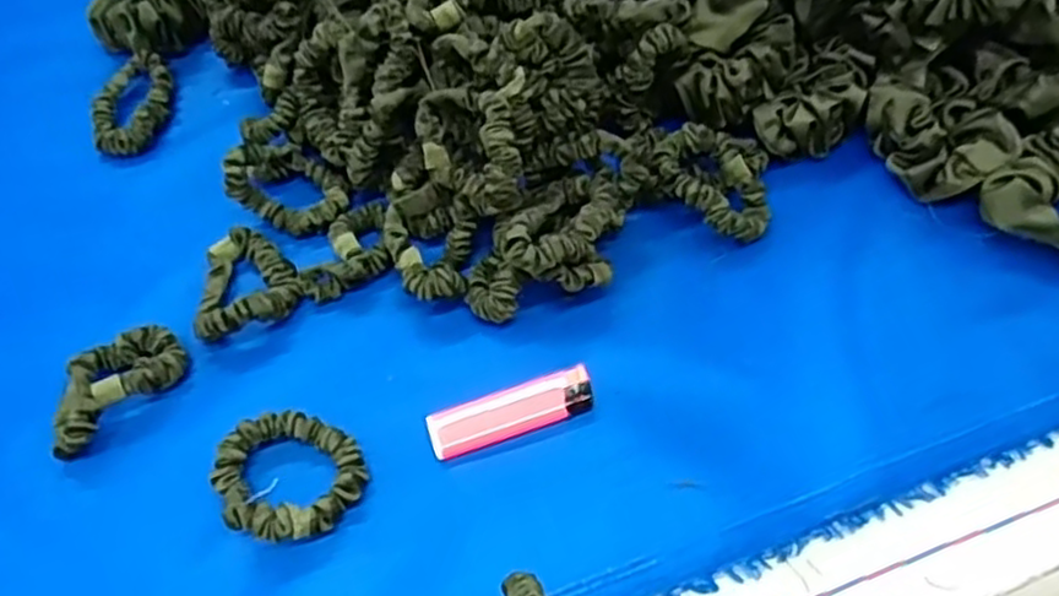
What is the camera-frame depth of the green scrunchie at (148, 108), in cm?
54.0
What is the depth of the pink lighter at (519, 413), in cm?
40.1
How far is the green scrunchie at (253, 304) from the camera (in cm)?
44.7
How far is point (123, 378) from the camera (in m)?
0.401
